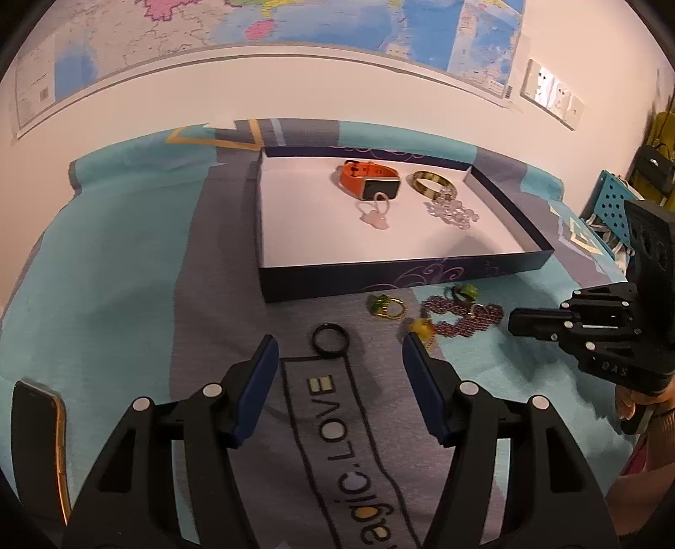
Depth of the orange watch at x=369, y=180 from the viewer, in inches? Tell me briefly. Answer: The orange watch at x=369, y=180 lies at roughly 9.4 in from the camera.
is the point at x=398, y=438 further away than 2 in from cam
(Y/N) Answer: Y
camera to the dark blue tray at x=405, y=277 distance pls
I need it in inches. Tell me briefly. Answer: The range from the camera to the dark blue tray at x=405, y=277 is 6.9 in.
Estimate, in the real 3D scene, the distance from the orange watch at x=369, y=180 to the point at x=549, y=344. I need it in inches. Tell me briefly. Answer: The 3D distance between the orange watch at x=369, y=180 and the point at x=549, y=344 comes to 9.1 in.
